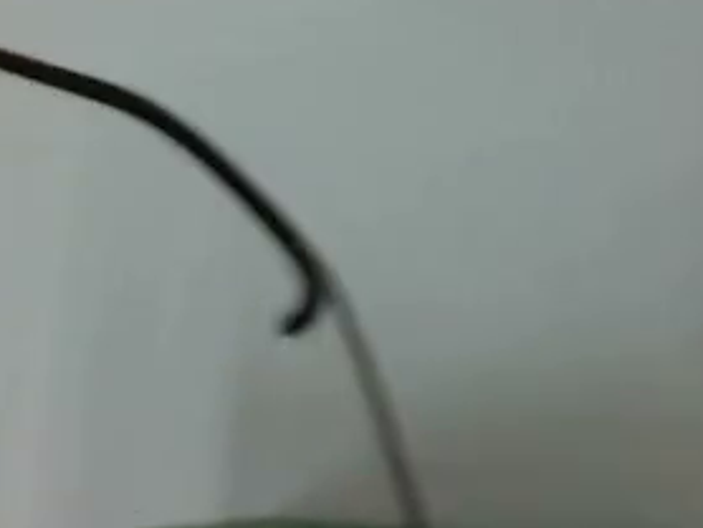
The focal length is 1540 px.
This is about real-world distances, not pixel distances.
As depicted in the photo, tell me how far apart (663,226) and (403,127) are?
29mm

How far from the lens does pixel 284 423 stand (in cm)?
15.9

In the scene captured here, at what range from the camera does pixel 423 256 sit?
0.521 ft

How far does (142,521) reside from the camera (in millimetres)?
159

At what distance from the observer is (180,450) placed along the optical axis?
6.30 inches

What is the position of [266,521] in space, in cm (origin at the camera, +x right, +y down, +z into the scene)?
(-0.8, 2.5, 14.8)

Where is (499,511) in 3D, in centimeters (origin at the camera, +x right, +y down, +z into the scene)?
(1.5, 2.5, 15.4)

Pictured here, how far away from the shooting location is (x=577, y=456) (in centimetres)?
15.4

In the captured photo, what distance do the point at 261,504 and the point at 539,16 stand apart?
5.8cm

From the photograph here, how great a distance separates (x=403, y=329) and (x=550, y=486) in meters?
0.02

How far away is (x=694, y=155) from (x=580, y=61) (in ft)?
0.05

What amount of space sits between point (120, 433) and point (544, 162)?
0.05 m

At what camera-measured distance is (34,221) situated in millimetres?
166

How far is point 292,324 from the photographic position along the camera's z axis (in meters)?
0.16

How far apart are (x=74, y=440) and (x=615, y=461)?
56mm

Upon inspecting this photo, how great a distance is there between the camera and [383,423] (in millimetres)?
157

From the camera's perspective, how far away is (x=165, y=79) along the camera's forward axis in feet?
0.55

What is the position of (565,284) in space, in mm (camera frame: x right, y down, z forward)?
(22, 2, 156)
